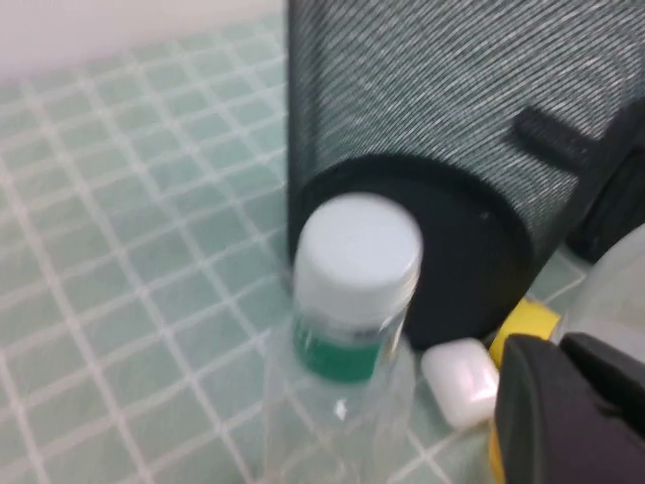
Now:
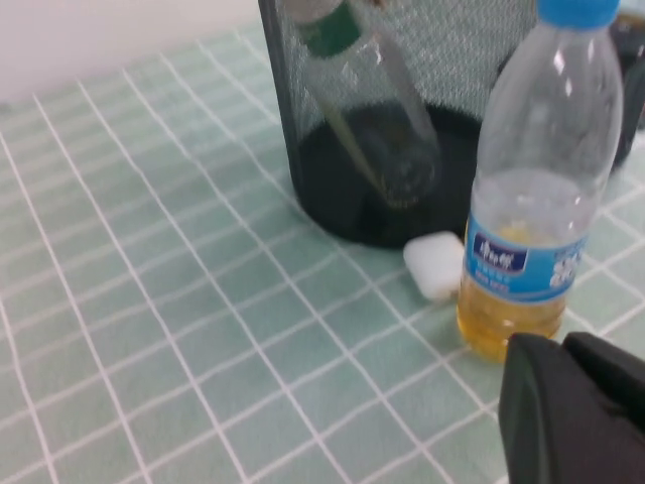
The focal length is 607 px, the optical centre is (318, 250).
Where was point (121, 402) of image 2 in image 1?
out of view
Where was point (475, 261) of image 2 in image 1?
hidden
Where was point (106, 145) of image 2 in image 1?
[56, 177]
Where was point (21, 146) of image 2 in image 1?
out of view
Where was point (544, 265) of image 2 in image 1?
hidden
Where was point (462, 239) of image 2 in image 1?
[488, 349]
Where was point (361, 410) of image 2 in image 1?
out of view
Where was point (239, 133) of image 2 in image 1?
[220, 175]
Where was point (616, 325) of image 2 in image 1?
out of view
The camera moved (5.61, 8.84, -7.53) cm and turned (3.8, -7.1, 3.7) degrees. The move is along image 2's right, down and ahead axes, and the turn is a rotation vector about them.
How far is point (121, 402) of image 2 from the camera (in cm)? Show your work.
Same point in image 1: out of view, so can't triangulate
Estimated depth ≈ 39.4 cm
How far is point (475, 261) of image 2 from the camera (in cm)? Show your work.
Same point in image 1: hidden, so can't triangulate
Estimated depth ≈ 34.5 cm
